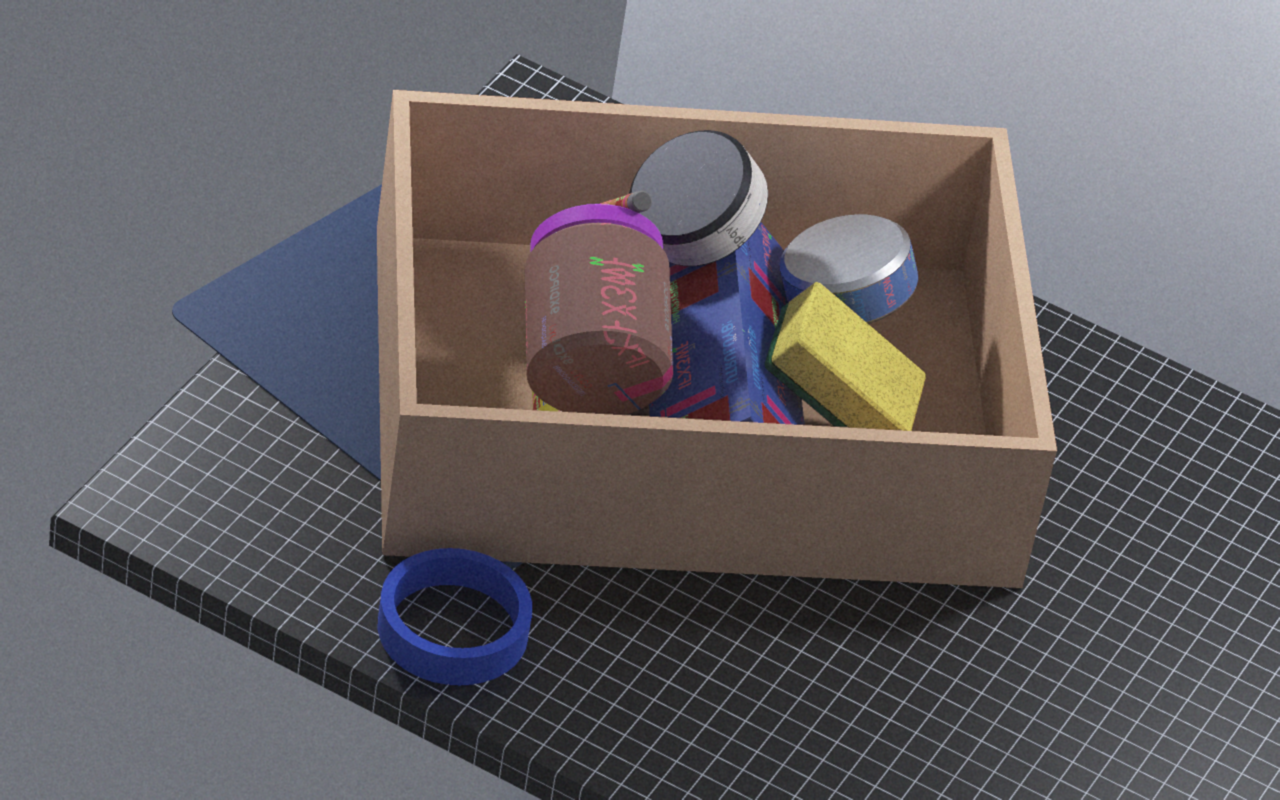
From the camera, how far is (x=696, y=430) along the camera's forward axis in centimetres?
301.6

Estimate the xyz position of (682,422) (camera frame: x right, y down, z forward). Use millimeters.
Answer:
(26, 14, 3020)

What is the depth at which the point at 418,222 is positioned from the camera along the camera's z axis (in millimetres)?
3276

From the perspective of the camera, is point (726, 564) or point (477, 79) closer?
point (726, 564)

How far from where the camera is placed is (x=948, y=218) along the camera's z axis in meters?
3.297

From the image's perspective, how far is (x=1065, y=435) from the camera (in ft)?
10.606

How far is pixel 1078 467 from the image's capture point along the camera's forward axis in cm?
321.2

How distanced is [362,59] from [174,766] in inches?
35.45

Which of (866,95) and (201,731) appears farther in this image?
(201,731)

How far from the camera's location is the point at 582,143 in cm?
323.6

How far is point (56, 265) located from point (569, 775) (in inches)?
59.82

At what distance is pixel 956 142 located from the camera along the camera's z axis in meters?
3.251

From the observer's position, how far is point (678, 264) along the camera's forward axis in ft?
10.402

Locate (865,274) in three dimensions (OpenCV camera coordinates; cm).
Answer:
(14.2, -7.9, 316.4)

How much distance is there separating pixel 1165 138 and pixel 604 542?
23.58 inches

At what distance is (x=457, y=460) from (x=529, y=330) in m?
0.103
